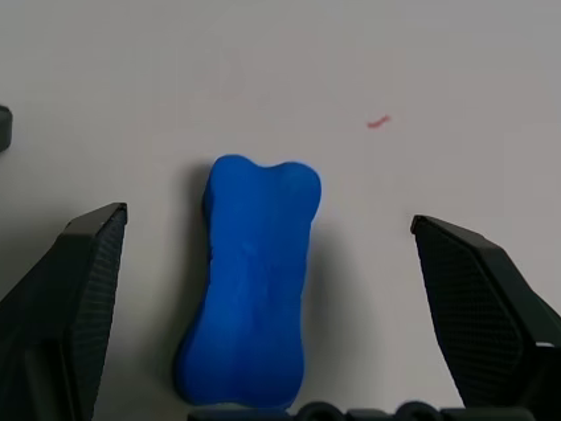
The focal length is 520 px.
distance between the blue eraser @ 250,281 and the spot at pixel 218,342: 0.02 m
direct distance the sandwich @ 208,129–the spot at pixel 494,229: not in this picture
